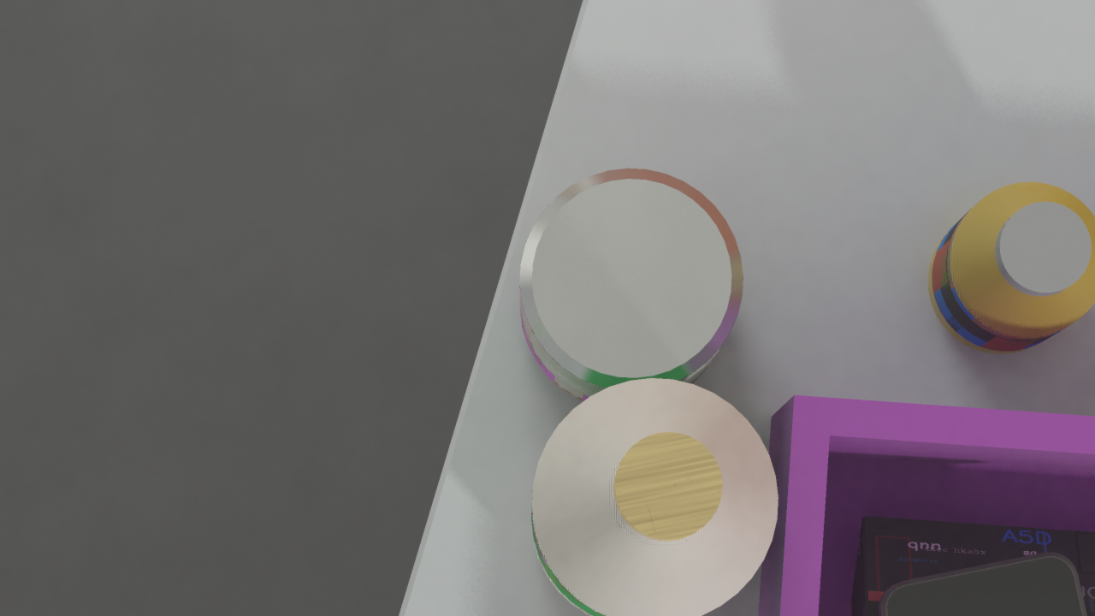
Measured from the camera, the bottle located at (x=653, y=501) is 1.1 metres away.
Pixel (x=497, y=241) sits 2.0 metres from the camera.
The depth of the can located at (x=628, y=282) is 1.3 metres.
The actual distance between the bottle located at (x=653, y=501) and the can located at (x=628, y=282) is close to 0.2 metres.
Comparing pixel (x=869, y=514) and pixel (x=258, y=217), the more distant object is pixel (x=258, y=217).
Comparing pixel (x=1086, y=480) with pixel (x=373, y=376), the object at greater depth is pixel (x=373, y=376).
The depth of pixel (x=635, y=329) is 1.3 metres.
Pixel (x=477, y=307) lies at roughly 2.0 metres from the camera.
